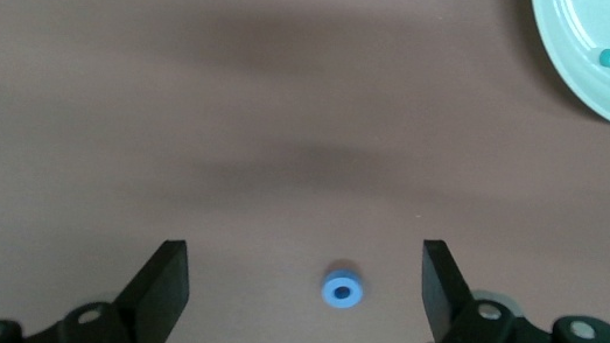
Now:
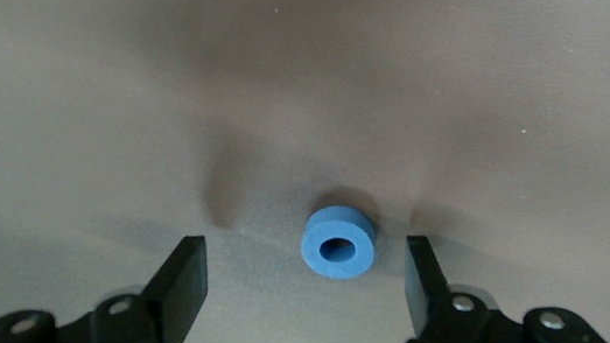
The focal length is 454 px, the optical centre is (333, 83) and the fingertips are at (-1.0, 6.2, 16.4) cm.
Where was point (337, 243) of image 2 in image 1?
[342, 289]
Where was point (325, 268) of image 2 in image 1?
[336, 303]
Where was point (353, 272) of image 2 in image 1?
[351, 303]
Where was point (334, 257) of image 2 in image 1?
[341, 296]
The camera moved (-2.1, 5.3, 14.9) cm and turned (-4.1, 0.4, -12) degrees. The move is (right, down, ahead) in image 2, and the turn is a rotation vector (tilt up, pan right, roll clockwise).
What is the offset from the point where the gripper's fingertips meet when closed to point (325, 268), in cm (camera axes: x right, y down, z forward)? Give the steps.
Match in image 1: (336, 303)
Lens distortion: small, but the point shifts too little to triangulate reliably
Estimated depth: about 14.4 cm
Right of the camera = (x - centre x) * depth / focal length = (325 - 333) * 14.4 / 454 = -0.3 cm
Down from the camera = (y - centre y) * depth / focal length = (268 - 83) * 14.4 / 454 = 5.9 cm
From the fingertips = (right, down, depth) - fingertips = (-0.3, 5.9, 14.4) - (-1.0, 6.2, 16.4) = (0.7, -0.3, -2.0) cm
Would the fingertips close on that exact spot? yes
